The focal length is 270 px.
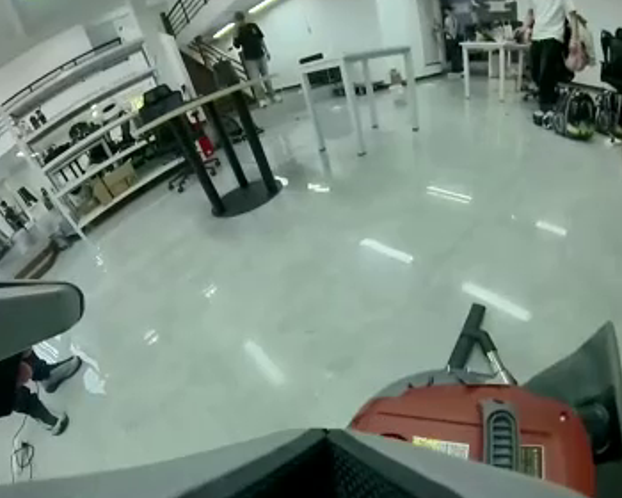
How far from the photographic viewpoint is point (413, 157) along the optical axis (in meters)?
1.863

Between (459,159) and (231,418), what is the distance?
1958 millimetres

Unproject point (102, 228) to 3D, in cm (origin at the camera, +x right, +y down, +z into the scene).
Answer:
(-253.5, -33.3, 290.9)

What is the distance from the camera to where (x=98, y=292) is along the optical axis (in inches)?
63.91

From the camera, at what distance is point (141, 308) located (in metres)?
1.302

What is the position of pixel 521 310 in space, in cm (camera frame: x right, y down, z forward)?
(67.5, 17.4, 70.5)

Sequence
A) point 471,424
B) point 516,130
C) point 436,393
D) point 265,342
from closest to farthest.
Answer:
point 471,424, point 436,393, point 265,342, point 516,130

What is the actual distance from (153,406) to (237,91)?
5.434ft

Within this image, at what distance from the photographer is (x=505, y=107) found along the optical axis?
8.755ft

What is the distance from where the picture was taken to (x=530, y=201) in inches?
44.94

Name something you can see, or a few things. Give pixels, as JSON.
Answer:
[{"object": "vacuum", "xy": [478, 434]}]

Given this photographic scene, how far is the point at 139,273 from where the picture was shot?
162.3cm

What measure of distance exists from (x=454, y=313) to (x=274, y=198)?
4.635 ft

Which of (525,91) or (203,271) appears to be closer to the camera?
(203,271)

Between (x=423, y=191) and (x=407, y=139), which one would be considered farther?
(x=407, y=139)

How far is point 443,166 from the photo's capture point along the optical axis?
5.402 ft

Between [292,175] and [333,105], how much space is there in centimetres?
296.0

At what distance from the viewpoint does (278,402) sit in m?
0.707
